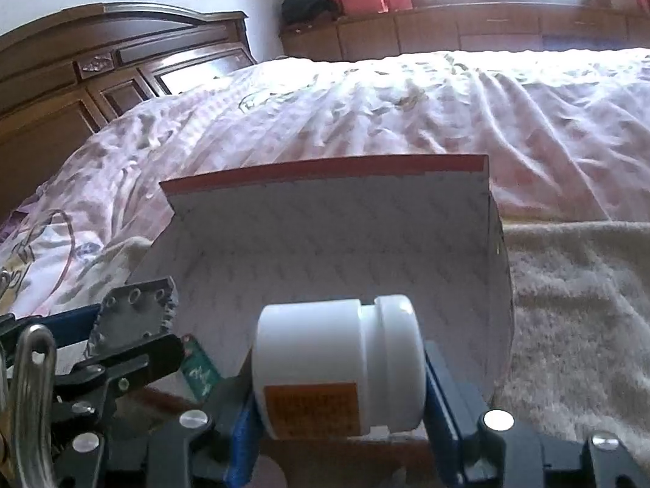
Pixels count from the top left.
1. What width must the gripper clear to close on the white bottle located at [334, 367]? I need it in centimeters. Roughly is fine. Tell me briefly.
Around 4 centimeters across.
